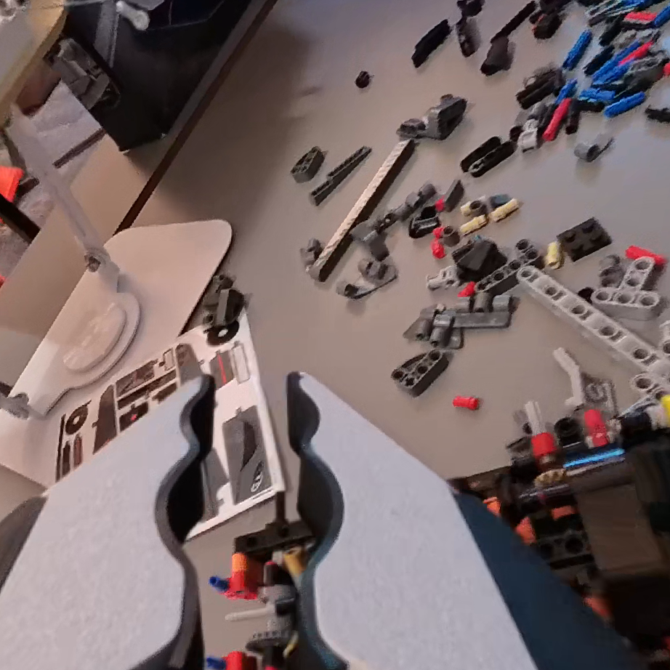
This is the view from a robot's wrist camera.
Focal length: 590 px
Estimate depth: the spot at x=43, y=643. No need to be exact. It's 6 cm away.
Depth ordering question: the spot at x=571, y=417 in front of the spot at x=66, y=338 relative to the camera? Yes
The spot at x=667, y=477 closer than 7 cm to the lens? No
